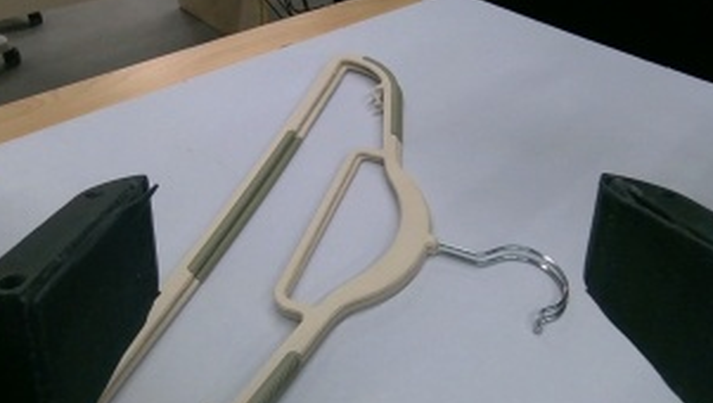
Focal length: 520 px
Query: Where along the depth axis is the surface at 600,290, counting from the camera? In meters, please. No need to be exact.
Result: 0.10 m
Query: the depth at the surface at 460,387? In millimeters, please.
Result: 256 mm
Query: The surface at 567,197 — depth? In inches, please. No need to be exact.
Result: 15 in
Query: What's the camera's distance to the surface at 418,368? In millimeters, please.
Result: 261 mm
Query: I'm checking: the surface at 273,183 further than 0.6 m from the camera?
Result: nope
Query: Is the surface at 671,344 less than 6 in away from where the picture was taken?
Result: yep
